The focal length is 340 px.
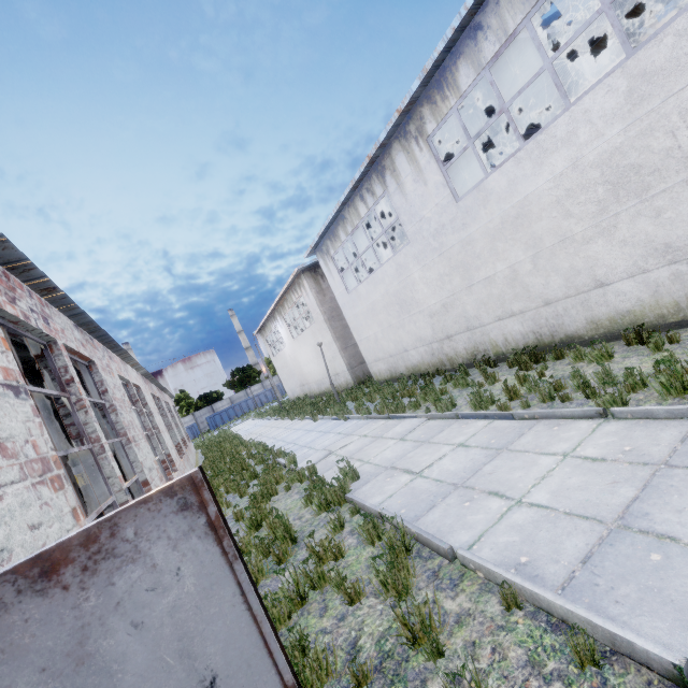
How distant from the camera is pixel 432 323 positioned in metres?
12.8

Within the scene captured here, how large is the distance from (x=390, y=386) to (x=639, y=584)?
12.0 metres

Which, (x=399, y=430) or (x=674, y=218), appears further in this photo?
(x=399, y=430)

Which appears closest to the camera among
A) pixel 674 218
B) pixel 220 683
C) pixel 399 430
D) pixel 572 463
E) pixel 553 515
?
pixel 220 683

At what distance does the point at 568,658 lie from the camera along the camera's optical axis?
2215mm

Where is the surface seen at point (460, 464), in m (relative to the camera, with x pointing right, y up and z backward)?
(1.84, -1.91, -5.44)

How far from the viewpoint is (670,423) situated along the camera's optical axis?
4.08m

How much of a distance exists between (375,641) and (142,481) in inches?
214

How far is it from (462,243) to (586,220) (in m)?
3.36

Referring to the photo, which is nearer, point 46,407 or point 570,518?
point 570,518

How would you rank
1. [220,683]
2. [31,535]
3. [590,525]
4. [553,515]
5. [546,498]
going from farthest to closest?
[546,498] > [553,515] > [590,525] > [31,535] > [220,683]

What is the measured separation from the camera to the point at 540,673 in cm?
220

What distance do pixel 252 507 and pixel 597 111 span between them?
1011cm

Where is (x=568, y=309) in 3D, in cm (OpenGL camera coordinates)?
(551, 86, -845)

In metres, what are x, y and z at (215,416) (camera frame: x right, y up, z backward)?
(-18.21, -10.28, -48.75)

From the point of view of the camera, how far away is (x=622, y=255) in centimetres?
711

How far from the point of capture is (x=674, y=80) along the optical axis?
5.63 meters

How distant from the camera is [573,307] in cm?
834

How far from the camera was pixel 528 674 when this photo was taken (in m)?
2.23

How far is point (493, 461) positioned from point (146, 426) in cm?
933

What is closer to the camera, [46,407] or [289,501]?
[289,501]

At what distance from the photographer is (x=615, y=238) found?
7.11 meters

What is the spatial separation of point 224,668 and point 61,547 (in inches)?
20.3
